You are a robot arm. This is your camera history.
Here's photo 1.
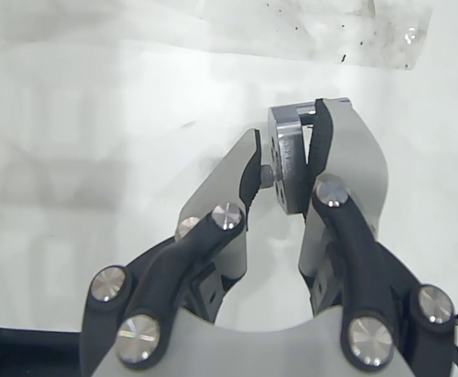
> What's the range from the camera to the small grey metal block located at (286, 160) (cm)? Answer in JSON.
{"answer_cm": 11.7}
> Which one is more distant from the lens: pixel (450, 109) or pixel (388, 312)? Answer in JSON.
{"answer": "pixel (450, 109)"}
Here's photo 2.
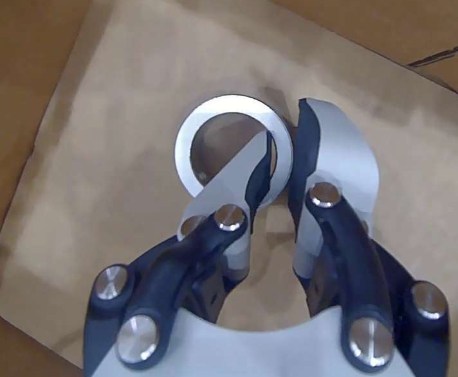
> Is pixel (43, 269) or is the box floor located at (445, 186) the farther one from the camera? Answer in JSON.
{"answer": "pixel (43, 269)"}
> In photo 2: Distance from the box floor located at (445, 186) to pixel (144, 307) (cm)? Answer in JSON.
{"answer_cm": 12.4}
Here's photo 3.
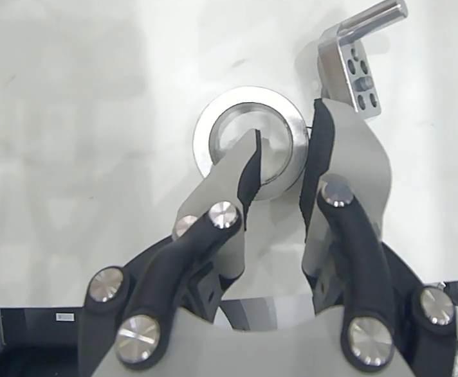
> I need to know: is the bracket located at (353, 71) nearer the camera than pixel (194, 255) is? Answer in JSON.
{"answer": false}
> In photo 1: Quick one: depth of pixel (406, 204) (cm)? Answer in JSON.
{"answer_cm": 15.6}
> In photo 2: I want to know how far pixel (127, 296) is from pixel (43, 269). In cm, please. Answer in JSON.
{"answer_cm": 11.9}
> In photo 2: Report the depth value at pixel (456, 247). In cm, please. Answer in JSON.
{"answer_cm": 12.7}
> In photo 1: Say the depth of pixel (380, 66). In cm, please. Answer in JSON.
{"answer_cm": 14.6}
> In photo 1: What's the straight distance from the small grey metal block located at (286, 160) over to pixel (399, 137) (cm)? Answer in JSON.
{"answer_cm": 7.7}
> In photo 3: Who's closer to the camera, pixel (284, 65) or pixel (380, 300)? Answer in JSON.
{"answer": "pixel (380, 300)"}
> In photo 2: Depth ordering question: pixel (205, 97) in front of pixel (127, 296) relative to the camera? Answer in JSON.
{"answer": false}
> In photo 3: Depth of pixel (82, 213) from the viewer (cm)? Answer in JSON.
{"answer_cm": 16.0}
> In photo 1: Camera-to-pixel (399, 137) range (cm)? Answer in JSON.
{"answer_cm": 15.1}
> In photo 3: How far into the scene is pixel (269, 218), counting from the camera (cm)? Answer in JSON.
{"answer_cm": 14.8}
